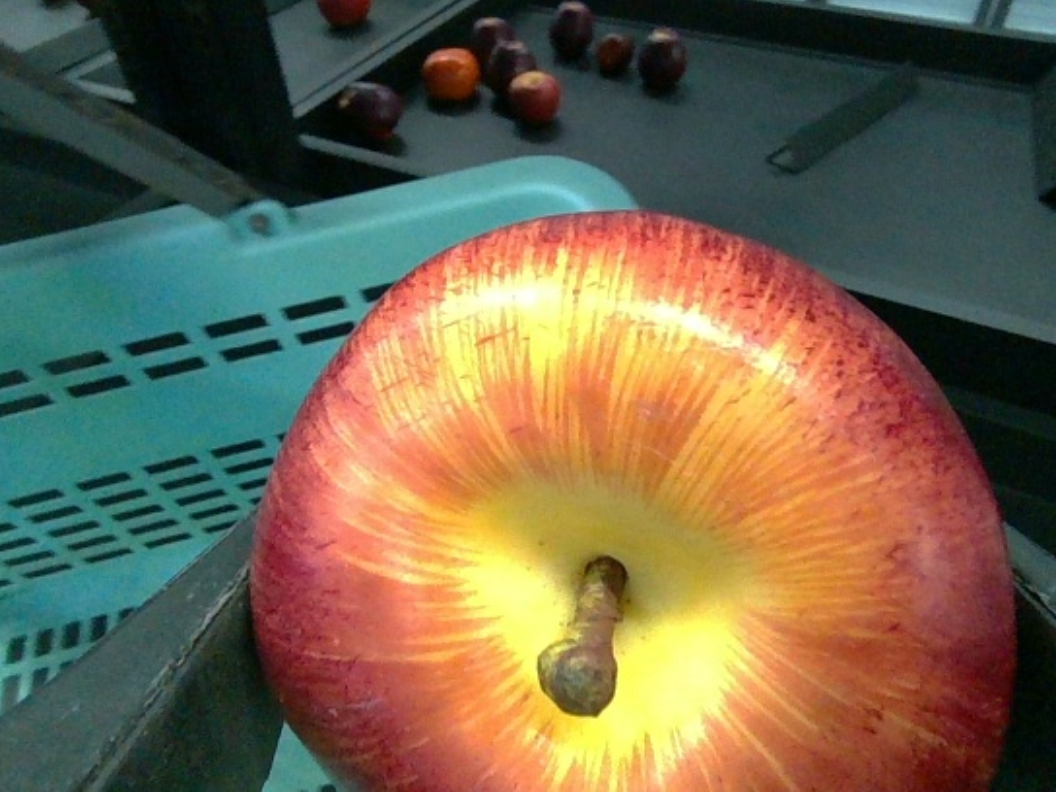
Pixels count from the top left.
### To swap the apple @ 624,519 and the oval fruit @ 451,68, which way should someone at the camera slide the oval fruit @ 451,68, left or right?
Right.

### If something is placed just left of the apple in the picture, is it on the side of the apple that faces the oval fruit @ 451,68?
Yes.

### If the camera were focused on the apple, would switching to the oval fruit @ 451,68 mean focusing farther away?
Yes.

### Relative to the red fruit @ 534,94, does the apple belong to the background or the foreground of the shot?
The foreground.

